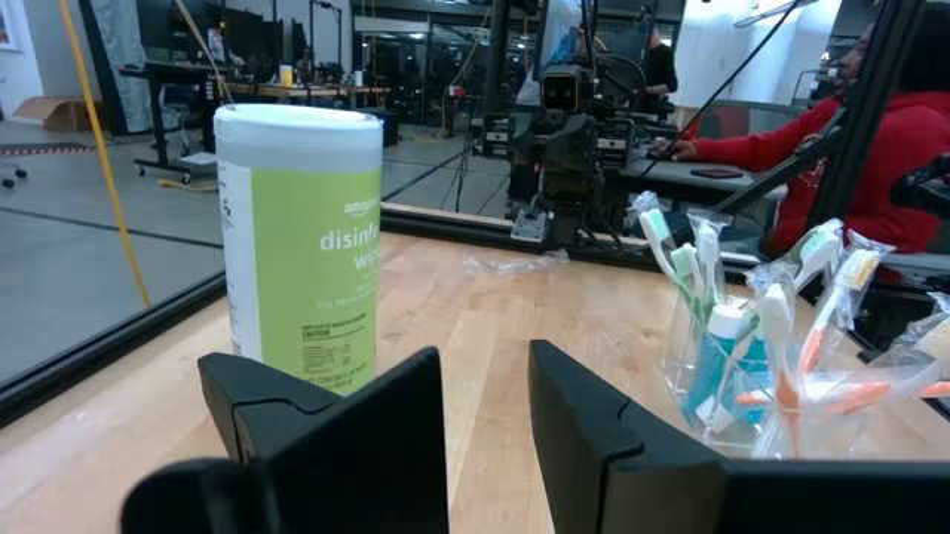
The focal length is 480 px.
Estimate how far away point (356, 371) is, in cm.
36.9
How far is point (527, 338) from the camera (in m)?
0.517
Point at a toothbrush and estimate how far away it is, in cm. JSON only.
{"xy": [855, 272], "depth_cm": 33.3}
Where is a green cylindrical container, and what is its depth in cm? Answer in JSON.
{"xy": [299, 153], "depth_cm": 28.4}
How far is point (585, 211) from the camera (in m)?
0.750
